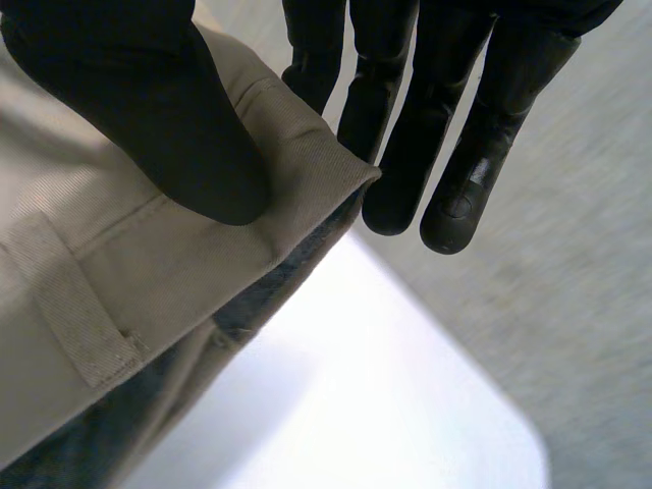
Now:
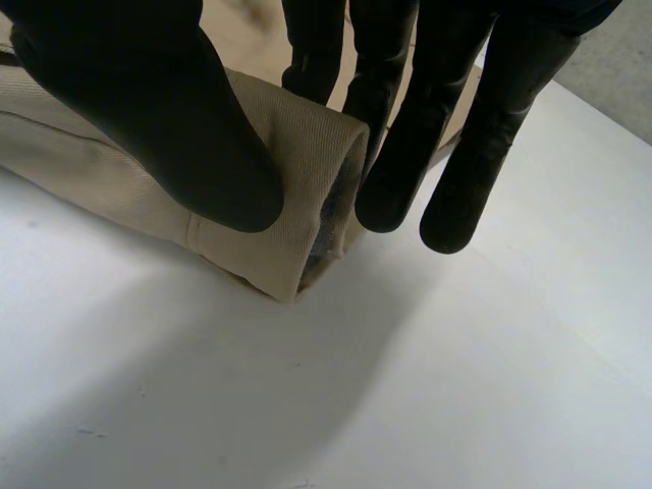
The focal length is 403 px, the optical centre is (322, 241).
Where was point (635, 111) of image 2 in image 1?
[429, 298]
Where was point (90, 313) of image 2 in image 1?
out of view
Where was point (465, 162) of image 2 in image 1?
on the gripper
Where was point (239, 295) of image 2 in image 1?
out of view
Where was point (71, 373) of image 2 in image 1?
out of view
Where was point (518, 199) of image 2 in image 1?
[271, 441]
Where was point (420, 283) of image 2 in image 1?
out of view
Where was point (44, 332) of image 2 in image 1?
out of view
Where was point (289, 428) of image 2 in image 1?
out of view
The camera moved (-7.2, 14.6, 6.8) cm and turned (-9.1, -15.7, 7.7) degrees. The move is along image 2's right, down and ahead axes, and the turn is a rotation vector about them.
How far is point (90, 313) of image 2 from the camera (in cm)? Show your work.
In image 1: out of view, so can't triangulate
Depth by eye ≈ 13.2 cm
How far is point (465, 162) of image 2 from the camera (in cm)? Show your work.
In image 1: it moves with the camera, so can't triangulate
Depth by eye ≈ 12.0 cm
